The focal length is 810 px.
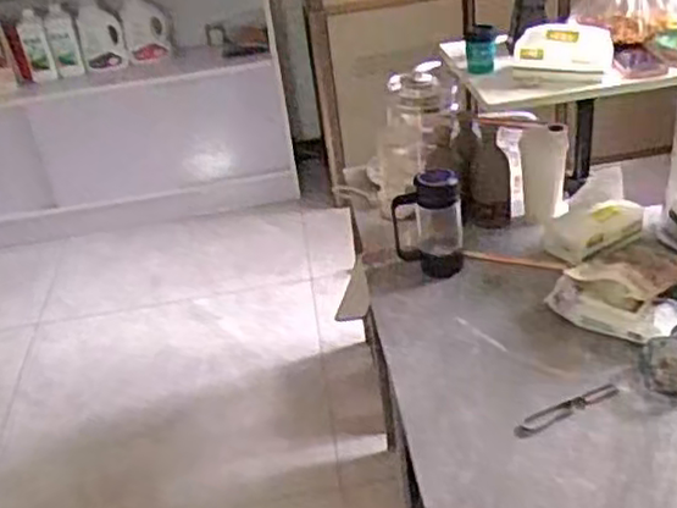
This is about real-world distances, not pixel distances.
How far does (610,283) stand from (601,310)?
0.04 meters

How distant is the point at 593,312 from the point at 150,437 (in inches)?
42.11

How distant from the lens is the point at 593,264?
1.25 metres

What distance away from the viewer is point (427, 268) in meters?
1.40

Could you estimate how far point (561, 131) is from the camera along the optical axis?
1.48 metres

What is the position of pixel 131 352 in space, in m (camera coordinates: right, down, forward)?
(-0.519, 0.246, 2.030)

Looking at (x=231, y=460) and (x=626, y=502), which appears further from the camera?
(x=231, y=460)

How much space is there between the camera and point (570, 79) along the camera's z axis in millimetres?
1344

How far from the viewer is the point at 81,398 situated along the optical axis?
1902mm

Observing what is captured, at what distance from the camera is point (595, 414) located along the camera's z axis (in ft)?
3.57

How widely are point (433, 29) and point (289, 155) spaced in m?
0.61

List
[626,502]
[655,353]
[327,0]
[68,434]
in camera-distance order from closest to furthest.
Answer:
[626,502] < [655,353] < [68,434] < [327,0]

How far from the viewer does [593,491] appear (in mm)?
989

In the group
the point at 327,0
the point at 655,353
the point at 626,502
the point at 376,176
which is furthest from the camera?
the point at 327,0

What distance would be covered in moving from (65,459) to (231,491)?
37.0cm

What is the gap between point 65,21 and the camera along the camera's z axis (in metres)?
2.48

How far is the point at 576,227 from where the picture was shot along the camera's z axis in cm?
139.3

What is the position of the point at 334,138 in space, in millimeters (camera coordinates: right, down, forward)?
(-11, -352, 2471)

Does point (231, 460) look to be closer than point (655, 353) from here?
No

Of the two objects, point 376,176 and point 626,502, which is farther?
point 376,176

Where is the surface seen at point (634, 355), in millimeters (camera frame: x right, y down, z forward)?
(426, 146, 1162)

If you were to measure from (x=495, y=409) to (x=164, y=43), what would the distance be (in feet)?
6.13

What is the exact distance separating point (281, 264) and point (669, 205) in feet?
4.11
